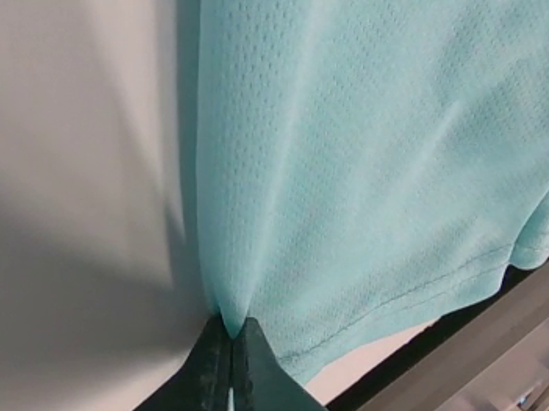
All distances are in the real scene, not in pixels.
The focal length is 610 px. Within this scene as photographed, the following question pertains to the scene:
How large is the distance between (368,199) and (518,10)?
0.054 m

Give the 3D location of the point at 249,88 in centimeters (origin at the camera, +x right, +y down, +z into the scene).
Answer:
(-0.4, -2.0, 10.4)

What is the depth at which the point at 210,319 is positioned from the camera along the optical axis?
0.143 metres

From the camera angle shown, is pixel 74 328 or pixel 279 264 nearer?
pixel 74 328

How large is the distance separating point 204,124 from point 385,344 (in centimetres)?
17.7

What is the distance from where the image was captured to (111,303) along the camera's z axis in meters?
0.122

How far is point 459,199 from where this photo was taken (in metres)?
0.192

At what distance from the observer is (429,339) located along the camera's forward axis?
11.70 inches

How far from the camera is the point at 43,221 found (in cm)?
9.7

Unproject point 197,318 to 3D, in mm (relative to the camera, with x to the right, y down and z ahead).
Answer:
(-19, 27, 148)

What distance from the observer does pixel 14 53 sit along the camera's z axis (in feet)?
0.252

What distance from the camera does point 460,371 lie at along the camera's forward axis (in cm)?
37.1

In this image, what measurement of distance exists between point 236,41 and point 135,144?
0.023 m

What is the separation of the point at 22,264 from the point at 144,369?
57mm

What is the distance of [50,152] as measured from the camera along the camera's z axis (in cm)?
9.0

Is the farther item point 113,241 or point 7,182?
point 113,241

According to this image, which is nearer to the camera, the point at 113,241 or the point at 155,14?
the point at 155,14

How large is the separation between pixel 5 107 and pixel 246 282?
7.1cm

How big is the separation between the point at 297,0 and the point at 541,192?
0.487 feet

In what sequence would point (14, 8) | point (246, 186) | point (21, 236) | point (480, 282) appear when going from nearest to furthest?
point (14, 8) < point (21, 236) < point (246, 186) < point (480, 282)

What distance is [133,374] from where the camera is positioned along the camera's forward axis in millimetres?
144

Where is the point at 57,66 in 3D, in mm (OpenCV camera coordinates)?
(-29, -19, 82)

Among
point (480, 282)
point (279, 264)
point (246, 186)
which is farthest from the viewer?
point (480, 282)
